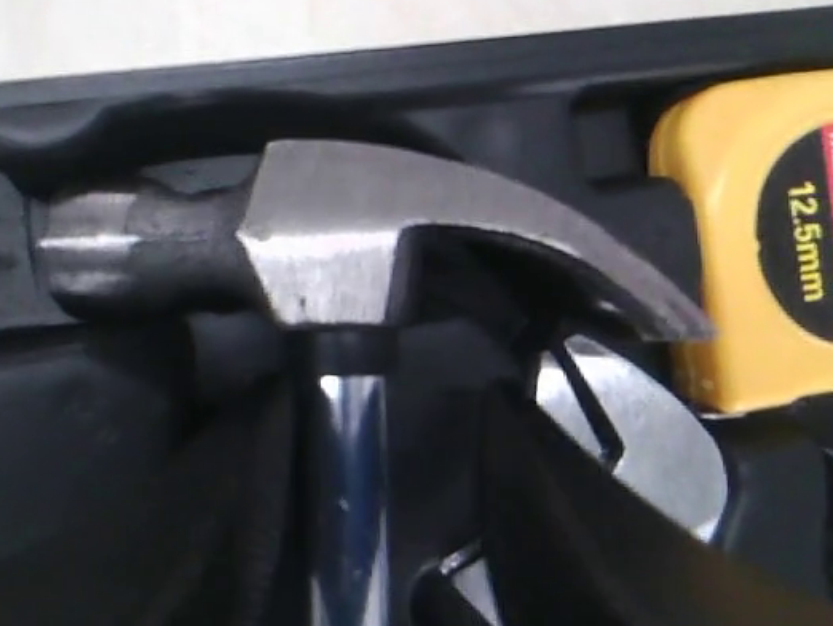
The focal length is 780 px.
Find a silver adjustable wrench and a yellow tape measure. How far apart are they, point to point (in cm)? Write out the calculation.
Silver adjustable wrench: pixel (640, 444), depth ≈ 13.7 cm
Yellow tape measure: pixel (776, 238), depth ≈ 14.5 cm
Gap across the image ≈ 4.5 cm
Depth gap = 14.5 - 13.7 = 0.8 cm
Distance = √(gap across the image² + depth gap²) = √(4.5² + 0.8²) = 4.6 cm
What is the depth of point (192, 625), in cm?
5.6
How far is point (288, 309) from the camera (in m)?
0.096
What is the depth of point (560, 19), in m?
0.163
